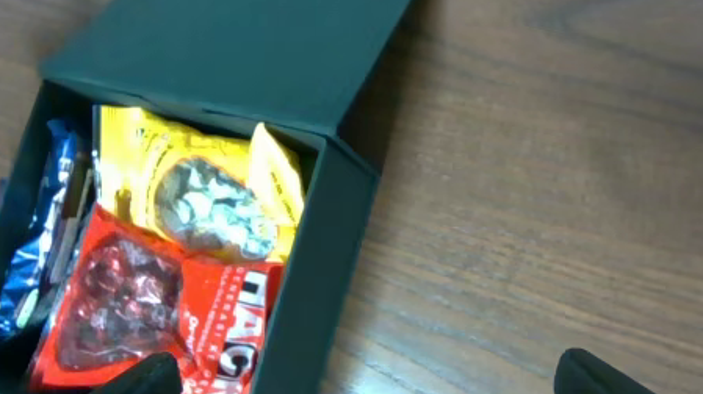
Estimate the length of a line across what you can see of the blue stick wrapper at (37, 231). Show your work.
True span ≈ 13.3 cm
Opposite edges: (5, 340), (68, 127)
Span in pixels = √((68 - 5)² + (340 - 127)²) = 222 px
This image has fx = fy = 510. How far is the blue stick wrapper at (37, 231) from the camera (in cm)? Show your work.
Distance = focal length × true span / span in pixels = 510 × 13.3 / 222 = 30.6 cm
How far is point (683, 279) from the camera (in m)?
0.25
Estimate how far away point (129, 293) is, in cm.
27.8
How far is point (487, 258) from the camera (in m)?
0.28
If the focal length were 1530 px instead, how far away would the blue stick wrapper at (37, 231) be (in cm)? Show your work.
Distance = focal length × true span / span in pixels = 1530 × 13.3 / 222 = 91.7 cm
